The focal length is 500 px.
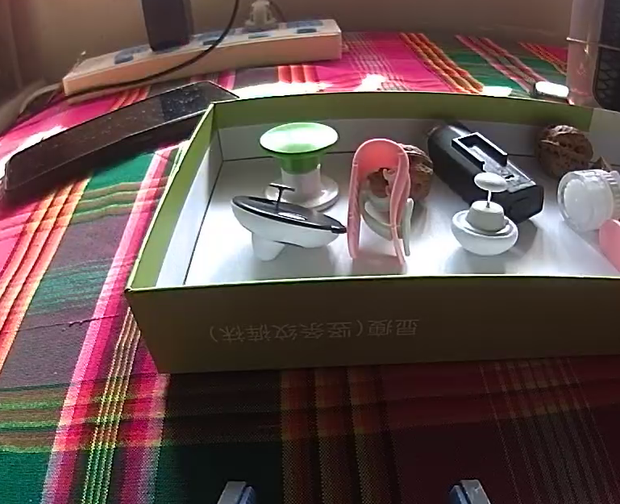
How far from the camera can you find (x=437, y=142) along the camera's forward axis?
0.755ft

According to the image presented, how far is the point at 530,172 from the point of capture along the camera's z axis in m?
0.242

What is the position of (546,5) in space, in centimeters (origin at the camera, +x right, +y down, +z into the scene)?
(27.5, -32.5, 51.6)

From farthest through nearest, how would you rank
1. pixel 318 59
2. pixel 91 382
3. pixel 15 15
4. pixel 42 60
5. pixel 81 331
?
pixel 42 60, pixel 15 15, pixel 318 59, pixel 81 331, pixel 91 382

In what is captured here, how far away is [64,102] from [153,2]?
0.412ft

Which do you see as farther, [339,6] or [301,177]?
[339,6]

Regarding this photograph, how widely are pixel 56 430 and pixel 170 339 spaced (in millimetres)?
52

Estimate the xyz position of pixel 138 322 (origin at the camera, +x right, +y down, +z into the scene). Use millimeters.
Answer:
(-50, 19, 136)

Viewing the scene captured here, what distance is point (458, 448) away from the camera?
0.126 meters

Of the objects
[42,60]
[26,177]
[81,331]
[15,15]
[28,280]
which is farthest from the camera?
[42,60]

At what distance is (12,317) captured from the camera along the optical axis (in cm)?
18.7

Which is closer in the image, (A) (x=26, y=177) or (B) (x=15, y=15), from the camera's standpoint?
(A) (x=26, y=177)

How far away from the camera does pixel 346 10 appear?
541mm

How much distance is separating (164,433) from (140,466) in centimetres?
1.3

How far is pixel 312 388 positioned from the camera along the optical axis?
0.478ft

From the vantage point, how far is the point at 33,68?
0.551 meters

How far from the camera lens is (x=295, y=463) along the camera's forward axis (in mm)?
127

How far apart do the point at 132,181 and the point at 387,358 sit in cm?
18.5

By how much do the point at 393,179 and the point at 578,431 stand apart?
0.365 ft

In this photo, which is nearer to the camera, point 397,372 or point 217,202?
point 397,372

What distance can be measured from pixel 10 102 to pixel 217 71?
281 mm

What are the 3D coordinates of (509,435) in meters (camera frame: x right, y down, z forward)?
(0.058, 0.051, 0.128)

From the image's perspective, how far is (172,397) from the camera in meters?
0.148
